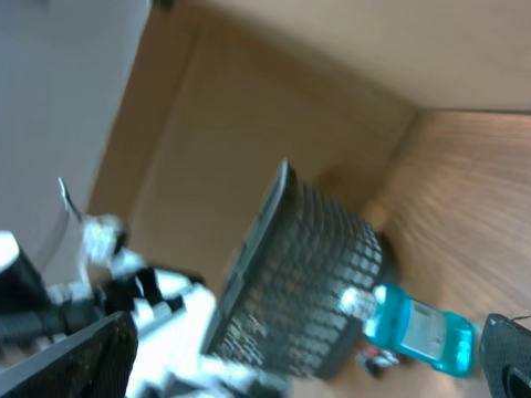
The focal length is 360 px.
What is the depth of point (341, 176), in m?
1.052
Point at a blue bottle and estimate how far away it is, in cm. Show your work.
Position in the image: (412, 330)
Endpoints: (342, 295), (472, 356)
Size in the image = sqrt((472 - 342)^2 + (356 - 295)^2) = 144 px
True size: about 17.1 cm
Depth = focal length * true size / size in the image = 360 * 17.1 / 144 = 42.8 cm
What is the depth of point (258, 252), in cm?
62.2
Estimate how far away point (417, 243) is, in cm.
66.9
